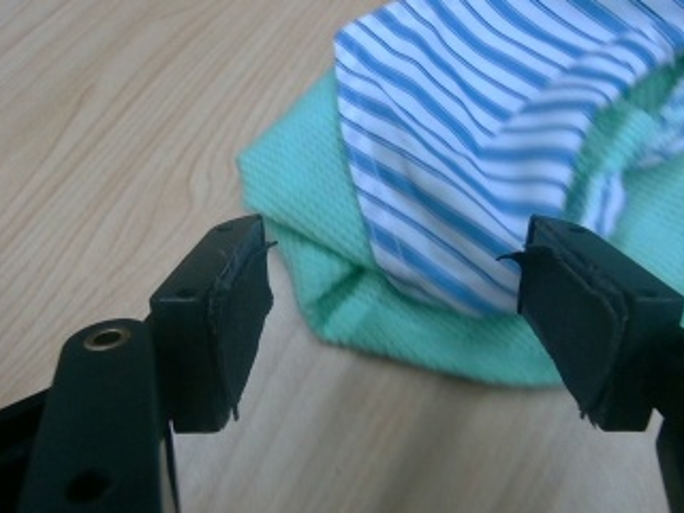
**Range to the striped cloth @ (509, 137), in millimeters?**
Roughly 123 mm

**Hey, which is nearer the camera, the point at (321, 360) or the point at (492, 490)?**
The point at (492, 490)

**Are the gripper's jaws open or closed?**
The gripper's jaws are open, with a gap between them.

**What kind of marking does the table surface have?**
A wood-grain pattern

**What depth would a depth sensor at the camera report for the point at (251, 490), in millimeters?**
Roughly 125 mm

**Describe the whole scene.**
Two black gripper fingers reach in from the lower left and right over a light wooden surface. Beyond them lies a crumpled heap of fabric, with a blue and white striped piece on top of a green textured one.

